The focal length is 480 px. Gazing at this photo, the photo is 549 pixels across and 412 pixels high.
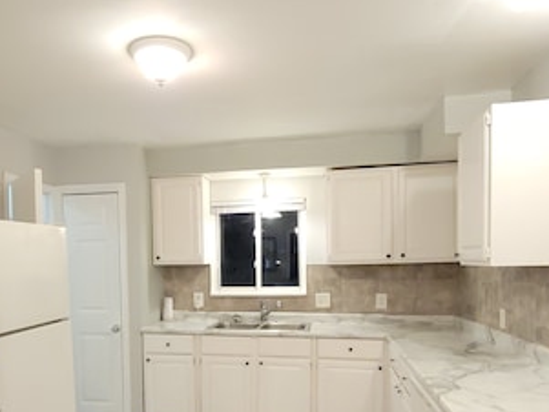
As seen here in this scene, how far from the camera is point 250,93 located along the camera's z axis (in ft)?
10.1

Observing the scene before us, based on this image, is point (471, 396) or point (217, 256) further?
point (217, 256)

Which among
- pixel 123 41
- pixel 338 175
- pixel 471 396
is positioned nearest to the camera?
pixel 471 396

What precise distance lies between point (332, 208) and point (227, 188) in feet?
3.19

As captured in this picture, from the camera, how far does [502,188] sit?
2338 millimetres

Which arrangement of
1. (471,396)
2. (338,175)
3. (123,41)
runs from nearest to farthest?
(471,396)
(123,41)
(338,175)

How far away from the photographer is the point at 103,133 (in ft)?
12.5

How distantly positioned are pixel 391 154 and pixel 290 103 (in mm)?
1221

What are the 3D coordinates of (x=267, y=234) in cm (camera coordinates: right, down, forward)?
(-8, 27, 429)

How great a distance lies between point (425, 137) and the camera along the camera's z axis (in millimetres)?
3929

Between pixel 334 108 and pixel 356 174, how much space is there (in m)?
0.69

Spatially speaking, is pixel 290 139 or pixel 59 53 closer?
pixel 59 53

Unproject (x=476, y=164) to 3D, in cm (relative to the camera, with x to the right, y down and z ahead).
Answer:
(98, -17, 259)

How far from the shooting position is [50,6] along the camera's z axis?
195cm

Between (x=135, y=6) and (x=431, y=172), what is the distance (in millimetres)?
2600

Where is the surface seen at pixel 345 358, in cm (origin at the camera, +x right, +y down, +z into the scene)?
(52, 116, 359)

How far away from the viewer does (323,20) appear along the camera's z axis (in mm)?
2226

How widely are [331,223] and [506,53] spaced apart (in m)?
1.70

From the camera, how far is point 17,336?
7.20 feet

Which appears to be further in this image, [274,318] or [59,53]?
[274,318]

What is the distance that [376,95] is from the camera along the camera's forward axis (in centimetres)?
324

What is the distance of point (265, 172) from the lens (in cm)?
419

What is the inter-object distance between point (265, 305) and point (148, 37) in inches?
101
